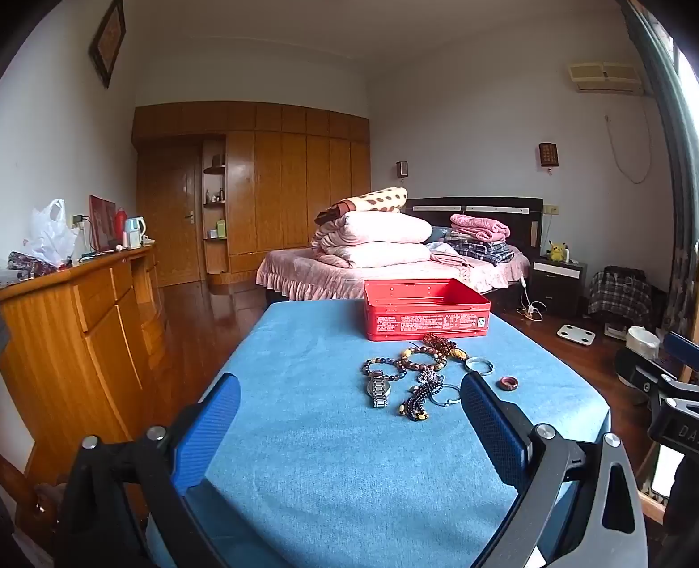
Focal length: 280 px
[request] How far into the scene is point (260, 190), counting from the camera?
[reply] about 3.45 metres
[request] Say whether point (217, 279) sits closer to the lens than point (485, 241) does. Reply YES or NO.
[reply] NO
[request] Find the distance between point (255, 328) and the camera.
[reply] about 0.58 metres
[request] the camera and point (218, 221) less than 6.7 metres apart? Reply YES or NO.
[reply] YES
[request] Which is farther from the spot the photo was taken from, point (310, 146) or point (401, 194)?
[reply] point (310, 146)
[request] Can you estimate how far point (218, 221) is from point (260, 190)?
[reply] about 0.70 metres
